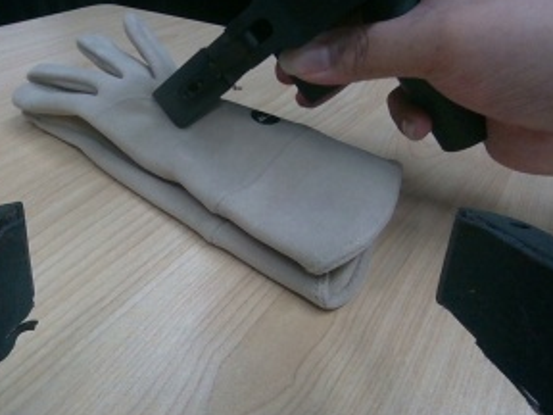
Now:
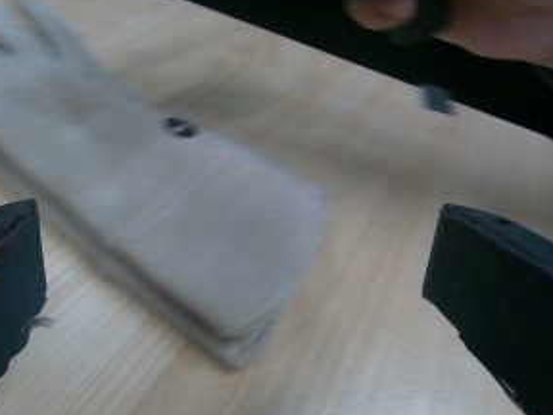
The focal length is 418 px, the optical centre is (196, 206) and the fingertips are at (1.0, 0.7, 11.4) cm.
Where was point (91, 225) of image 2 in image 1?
[195, 195]
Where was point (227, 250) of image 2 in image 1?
[312, 206]
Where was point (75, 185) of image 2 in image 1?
[181, 167]
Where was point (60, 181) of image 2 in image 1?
[169, 165]
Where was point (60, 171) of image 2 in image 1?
[169, 157]
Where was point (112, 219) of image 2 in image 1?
[214, 187]
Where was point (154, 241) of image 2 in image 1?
[249, 202]
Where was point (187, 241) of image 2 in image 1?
[277, 201]
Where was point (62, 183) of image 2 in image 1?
[171, 166]
